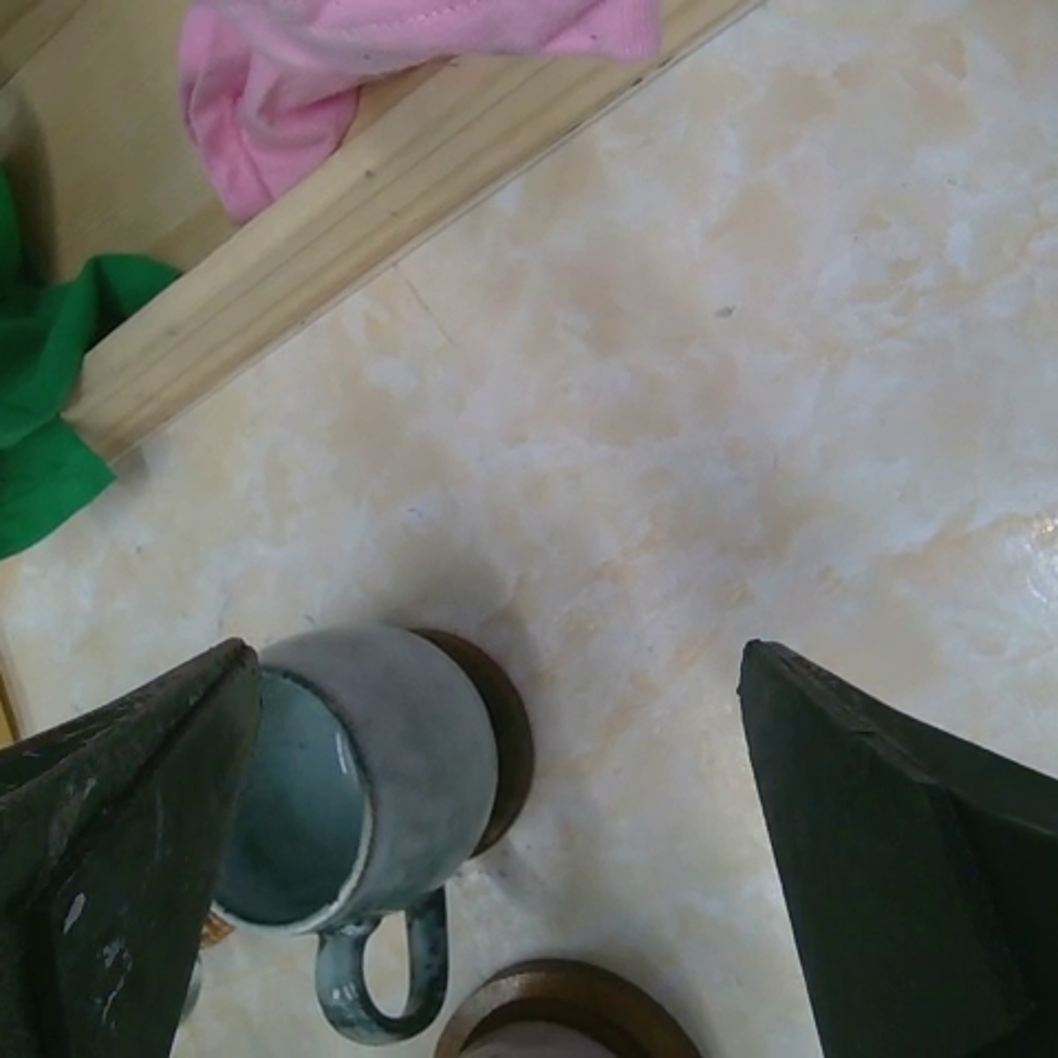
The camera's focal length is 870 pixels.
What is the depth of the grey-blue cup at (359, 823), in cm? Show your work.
Actual span: about 11.6 cm
Endpoints: (324, 1013), (395, 629)
Span in pixels = sqrt((395 - 324)^2 + (1013 - 629)^2) = 391 px
Depth = focal length * actual span / span in pixels = 870 * 11.6 / 391 = 25.8 cm
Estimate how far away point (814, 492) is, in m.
0.283
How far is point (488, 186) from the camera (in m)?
0.332
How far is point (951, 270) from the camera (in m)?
0.269
